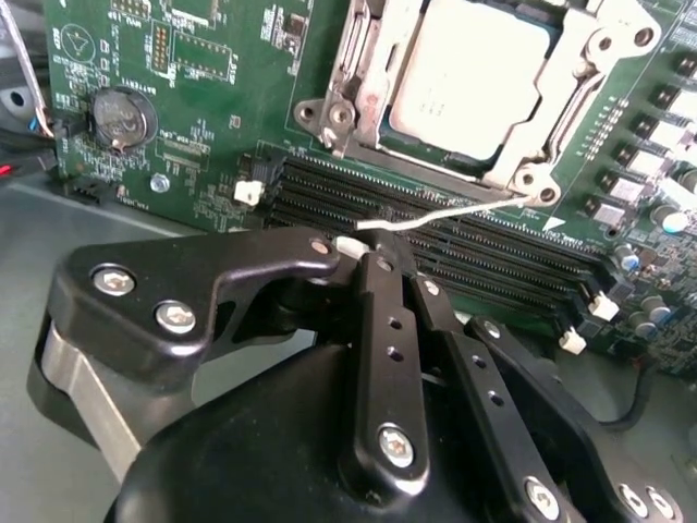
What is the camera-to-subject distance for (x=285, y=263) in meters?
0.10

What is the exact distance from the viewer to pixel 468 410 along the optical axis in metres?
0.08

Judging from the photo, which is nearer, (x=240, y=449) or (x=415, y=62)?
(x=240, y=449)

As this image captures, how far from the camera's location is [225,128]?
0.16 meters

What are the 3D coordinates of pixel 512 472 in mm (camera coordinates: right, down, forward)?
(26, 34, 68)

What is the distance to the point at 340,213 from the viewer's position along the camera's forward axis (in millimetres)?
172

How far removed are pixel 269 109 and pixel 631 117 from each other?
12.5 cm

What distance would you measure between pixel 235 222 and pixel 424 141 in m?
0.09

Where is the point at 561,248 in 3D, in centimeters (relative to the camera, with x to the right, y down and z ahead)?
(8.5, -0.4, 17.1)

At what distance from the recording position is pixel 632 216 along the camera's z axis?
0.16 metres

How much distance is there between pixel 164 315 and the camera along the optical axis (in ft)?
0.24

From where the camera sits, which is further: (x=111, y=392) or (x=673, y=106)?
(x=673, y=106)

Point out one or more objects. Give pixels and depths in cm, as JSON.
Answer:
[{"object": "silvery cpu cover", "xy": [365, 82], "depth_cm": 14.1}]

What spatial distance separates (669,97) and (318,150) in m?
0.12

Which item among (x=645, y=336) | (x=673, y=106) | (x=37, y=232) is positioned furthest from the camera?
(x=645, y=336)

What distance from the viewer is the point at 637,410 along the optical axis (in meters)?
0.17

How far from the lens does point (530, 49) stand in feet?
0.43

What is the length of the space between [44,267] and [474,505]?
155 mm
